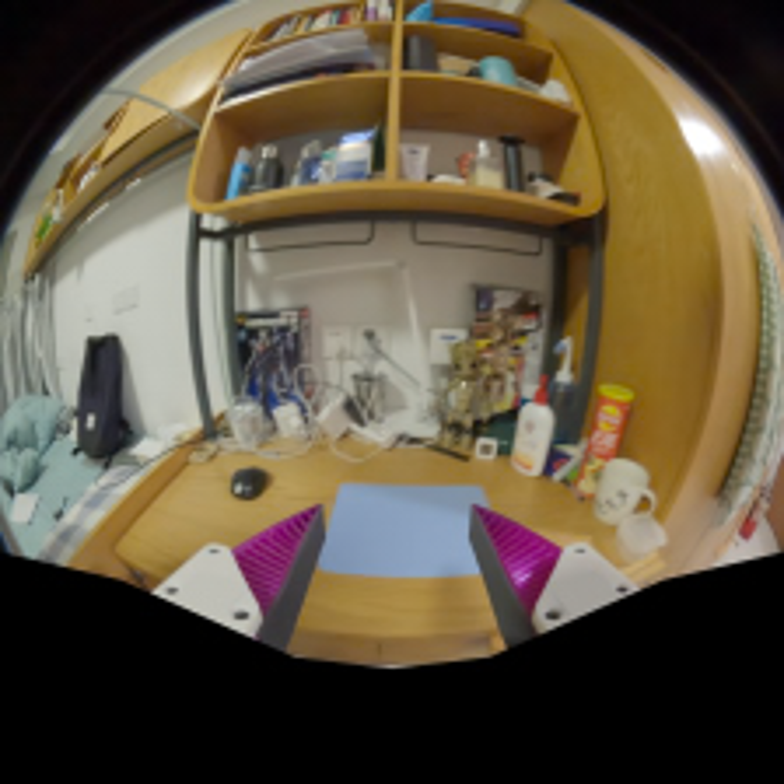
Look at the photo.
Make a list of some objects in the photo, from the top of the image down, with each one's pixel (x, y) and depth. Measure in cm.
1. black bottle: [512, 145]; 41.6 cm
2. black bottle: [267, 173]; 45.9 cm
3. blue bottle: [239, 180]; 47.8 cm
4. clear pump bottle: [561, 390]; 62.4 cm
5. red chip canister: [614, 400]; 41.2 cm
6. white bottle: [537, 425]; 52.9 cm
7. white mug: [621, 484]; 37.1 cm
8. black computer mouse: [246, 484]; 48.9 cm
9. blue mat: [376, 530]; 44.3 cm

